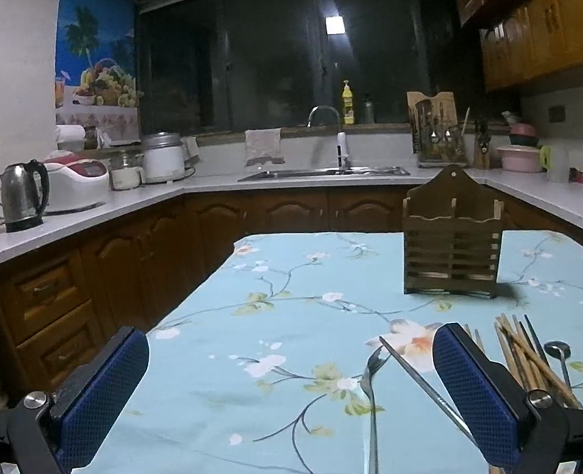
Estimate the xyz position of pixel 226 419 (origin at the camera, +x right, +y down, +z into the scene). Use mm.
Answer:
(-57, 160, 269)

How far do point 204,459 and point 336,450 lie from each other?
104mm

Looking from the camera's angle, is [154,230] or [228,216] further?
[228,216]

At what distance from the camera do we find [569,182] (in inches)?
43.56

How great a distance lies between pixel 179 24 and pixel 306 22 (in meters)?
0.966

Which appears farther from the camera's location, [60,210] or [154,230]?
[154,230]

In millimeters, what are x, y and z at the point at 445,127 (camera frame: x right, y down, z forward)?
(823, -578, 1646)

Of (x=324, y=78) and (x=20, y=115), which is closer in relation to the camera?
(x=20, y=115)

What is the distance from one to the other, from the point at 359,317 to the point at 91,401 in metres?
0.394

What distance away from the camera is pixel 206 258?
1.717 metres

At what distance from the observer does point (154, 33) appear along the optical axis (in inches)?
85.18

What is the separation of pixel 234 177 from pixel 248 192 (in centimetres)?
35.5

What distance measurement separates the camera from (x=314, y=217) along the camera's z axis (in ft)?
5.081

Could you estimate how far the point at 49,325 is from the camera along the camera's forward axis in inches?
32.77

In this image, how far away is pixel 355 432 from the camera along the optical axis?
24.7 centimetres

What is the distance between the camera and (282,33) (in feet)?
6.641

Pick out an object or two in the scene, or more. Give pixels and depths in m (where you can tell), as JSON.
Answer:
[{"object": "metal chopstick", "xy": [429, 391], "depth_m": 0.281}, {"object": "light blue floral cloth", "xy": [249, 448], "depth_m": 0.236}, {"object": "metal spoon", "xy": [559, 356], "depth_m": 0.278}, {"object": "metal fork", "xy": [372, 415], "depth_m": 0.264}, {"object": "sink", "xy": [325, 172]}, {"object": "kettle", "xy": [24, 196], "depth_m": 0.888}]

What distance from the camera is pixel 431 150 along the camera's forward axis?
170.3 cm
